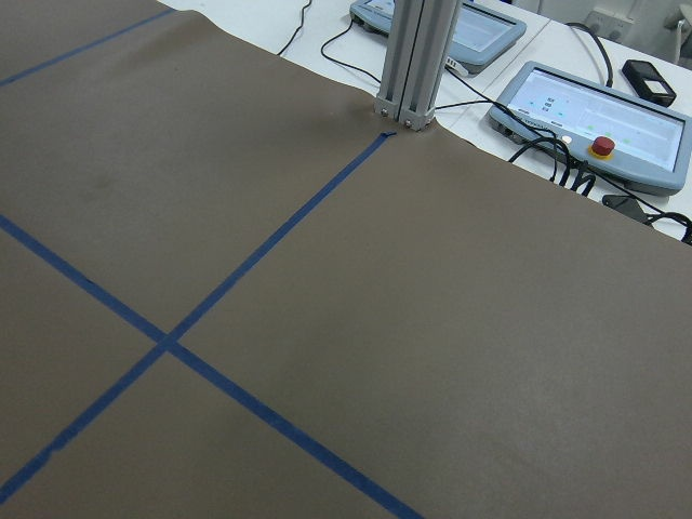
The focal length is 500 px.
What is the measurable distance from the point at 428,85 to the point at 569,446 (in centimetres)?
38.4

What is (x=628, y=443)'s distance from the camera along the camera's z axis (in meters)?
0.377

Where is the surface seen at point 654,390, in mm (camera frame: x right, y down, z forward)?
(252, 109, 409)

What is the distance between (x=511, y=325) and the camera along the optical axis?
1.429 feet

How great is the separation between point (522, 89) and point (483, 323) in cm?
55.8

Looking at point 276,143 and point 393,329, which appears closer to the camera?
point 393,329

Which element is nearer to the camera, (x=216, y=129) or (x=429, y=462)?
(x=429, y=462)

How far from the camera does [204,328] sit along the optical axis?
0.402 m

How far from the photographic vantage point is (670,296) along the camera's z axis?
476 mm

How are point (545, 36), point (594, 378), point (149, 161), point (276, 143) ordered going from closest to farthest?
point (594, 378), point (149, 161), point (276, 143), point (545, 36)

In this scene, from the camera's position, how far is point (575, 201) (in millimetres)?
551

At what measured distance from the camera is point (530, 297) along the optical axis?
457 millimetres

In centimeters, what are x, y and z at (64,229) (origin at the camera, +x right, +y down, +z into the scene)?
(-25.6, -2.5, 45.1)

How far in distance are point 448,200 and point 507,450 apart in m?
0.261

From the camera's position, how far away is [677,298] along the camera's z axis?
47.5 centimetres

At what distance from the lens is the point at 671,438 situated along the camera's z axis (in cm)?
38.3

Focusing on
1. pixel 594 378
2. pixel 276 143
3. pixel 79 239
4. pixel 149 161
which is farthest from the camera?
pixel 276 143

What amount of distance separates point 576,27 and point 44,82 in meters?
1.071

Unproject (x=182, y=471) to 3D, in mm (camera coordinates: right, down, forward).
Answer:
(-109, 142, 331)

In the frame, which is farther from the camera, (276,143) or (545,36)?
(545,36)

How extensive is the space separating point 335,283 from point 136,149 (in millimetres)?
268

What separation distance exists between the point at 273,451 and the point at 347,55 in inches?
29.77

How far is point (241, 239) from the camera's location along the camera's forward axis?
1.528 feet
